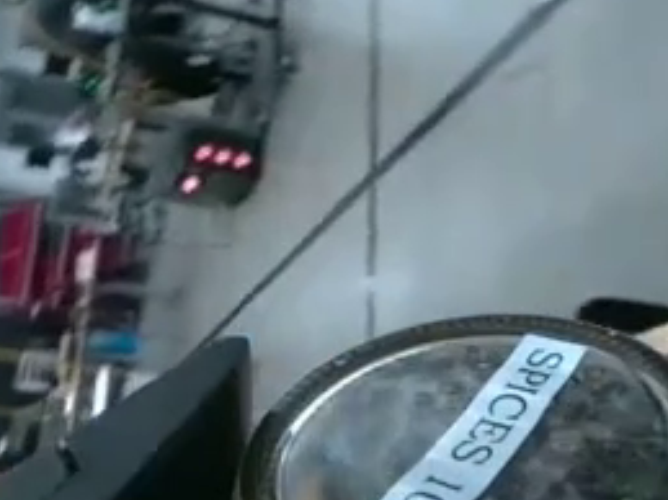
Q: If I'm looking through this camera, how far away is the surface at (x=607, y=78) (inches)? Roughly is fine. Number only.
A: 84
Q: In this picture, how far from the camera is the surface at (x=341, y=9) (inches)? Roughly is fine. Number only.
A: 169
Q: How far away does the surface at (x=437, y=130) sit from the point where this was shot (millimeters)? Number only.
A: 3028
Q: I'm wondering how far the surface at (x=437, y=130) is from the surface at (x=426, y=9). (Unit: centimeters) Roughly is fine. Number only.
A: 59
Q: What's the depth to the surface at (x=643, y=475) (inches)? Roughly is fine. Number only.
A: 3
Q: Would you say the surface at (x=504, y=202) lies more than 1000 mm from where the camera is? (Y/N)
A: Y
